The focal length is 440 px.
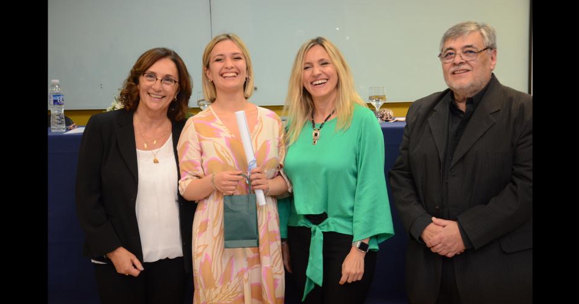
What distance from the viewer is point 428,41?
5.19m

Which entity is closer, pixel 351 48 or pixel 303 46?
pixel 303 46

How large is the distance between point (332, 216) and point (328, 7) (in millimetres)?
3862

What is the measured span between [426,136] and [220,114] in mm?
909

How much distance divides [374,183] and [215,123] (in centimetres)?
74

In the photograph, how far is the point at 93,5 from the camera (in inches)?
213

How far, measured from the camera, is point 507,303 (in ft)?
5.52

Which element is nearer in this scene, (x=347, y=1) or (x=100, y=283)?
(x=100, y=283)

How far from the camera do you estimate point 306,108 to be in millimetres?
2098

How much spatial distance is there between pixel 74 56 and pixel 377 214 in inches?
195

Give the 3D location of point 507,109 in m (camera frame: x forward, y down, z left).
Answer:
(1.69, -0.16, -0.83)

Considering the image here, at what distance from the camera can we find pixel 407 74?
207 inches

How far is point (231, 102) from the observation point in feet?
6.66

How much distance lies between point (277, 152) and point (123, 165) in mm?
676

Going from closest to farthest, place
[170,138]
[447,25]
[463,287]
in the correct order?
[463,287] < [170,138] < [447,25]

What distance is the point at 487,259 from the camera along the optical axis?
170 cm

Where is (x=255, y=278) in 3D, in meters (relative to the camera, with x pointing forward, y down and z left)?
(1.97, 0.56, 0.15)

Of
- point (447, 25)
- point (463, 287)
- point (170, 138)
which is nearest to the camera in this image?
point (463, 287)

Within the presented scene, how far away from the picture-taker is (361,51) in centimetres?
525

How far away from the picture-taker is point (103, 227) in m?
1.92

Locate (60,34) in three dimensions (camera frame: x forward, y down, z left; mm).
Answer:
(5476, -1451, 2827)

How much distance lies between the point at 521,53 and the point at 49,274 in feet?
17.0

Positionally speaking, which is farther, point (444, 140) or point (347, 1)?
point (347, 1)
